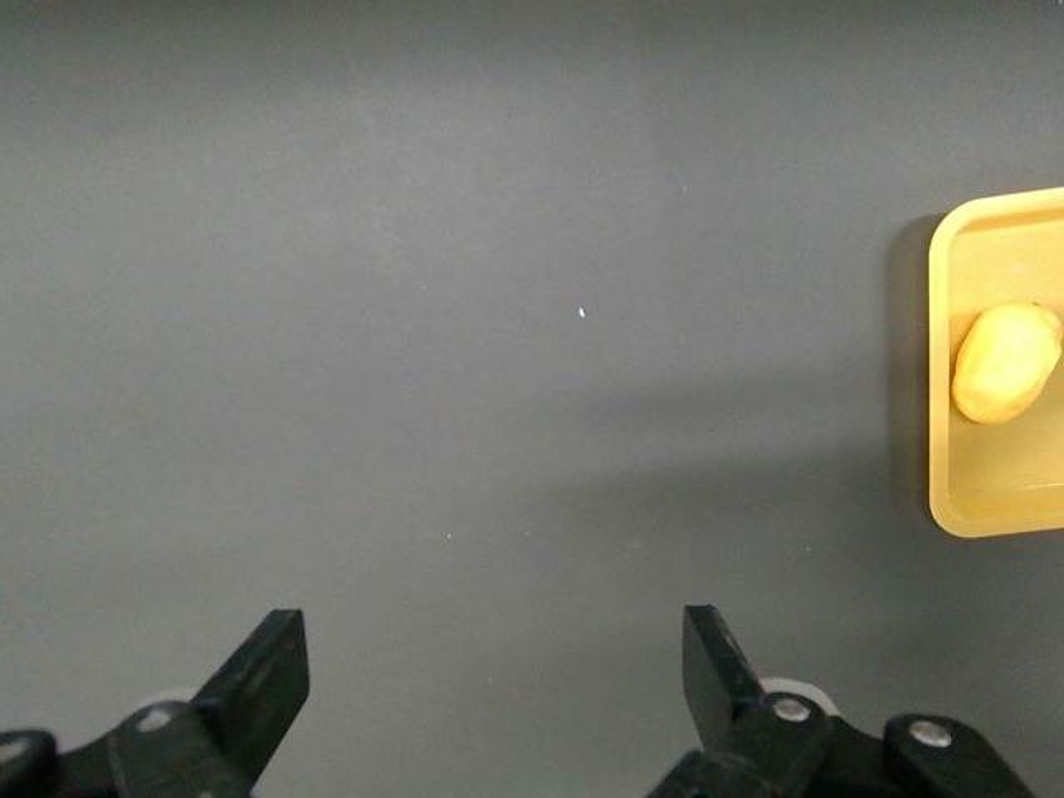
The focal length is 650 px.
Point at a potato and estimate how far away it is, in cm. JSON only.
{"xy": [1004, 363], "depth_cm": 46.2}
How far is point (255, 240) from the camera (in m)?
0.505
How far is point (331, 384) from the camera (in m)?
0.529
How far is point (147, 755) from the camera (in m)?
0.095
